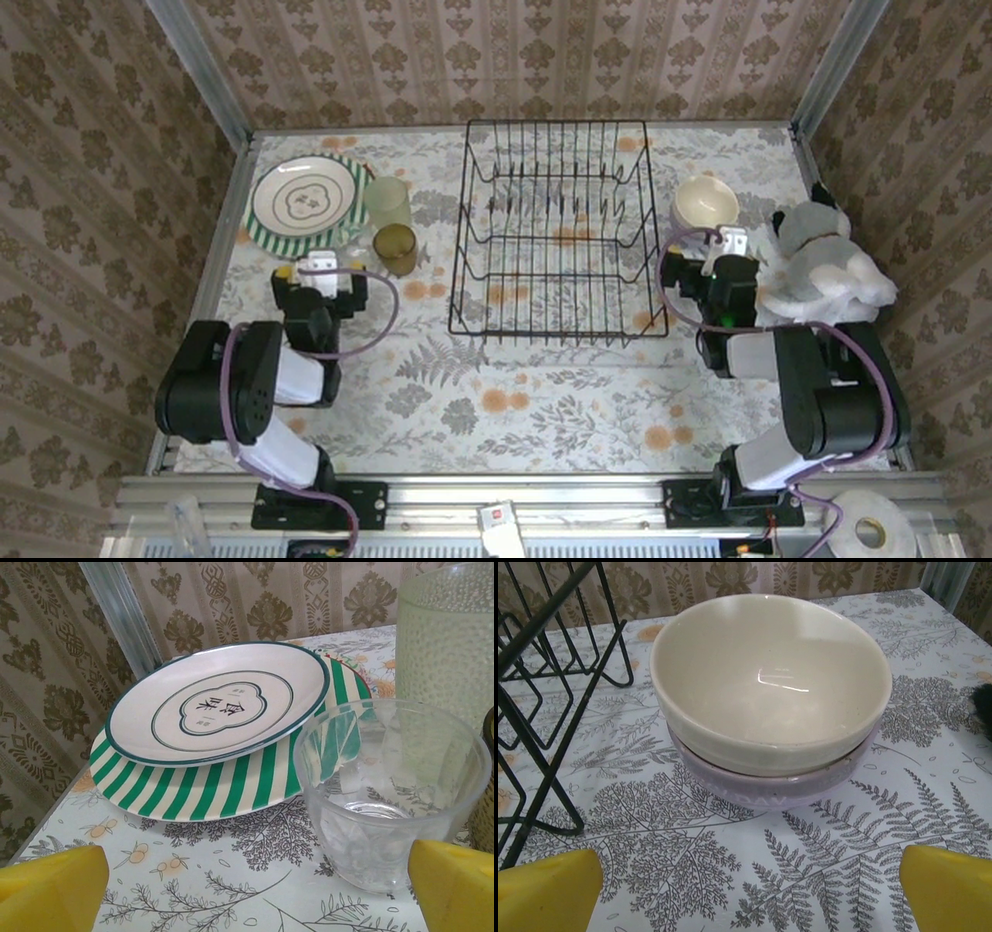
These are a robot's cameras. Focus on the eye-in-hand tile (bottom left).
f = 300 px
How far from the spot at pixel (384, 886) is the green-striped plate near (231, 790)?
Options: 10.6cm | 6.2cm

10.6cm

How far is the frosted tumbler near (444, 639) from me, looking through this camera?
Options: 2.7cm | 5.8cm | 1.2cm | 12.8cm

12.8cm

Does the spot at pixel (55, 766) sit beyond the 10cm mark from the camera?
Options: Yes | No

Yes

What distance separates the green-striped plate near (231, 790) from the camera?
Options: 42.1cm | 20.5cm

20.5cm

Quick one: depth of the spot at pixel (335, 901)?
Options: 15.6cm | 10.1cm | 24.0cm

15.6cm

